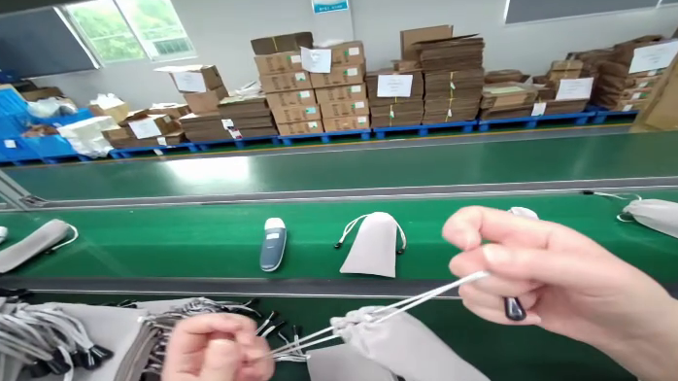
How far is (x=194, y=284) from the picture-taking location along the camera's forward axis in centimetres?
46.8

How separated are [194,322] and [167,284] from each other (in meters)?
0.335

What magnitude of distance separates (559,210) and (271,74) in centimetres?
316.6

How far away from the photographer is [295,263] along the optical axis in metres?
0.495

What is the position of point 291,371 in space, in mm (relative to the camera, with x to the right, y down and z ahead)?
(-55, 266, 293)

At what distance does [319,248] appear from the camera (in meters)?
0.532

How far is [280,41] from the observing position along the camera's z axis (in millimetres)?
3191

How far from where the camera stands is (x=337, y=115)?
340.2cm

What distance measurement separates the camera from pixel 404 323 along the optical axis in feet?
0.561

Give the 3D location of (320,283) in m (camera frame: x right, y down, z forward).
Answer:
(-0.029, 0.187, 0.438)

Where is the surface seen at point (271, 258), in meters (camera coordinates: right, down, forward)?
(-0.111, 0.150, 0.493)

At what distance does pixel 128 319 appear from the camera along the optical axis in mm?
231

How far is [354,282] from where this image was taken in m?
0.431

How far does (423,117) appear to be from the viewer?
3.388 meters
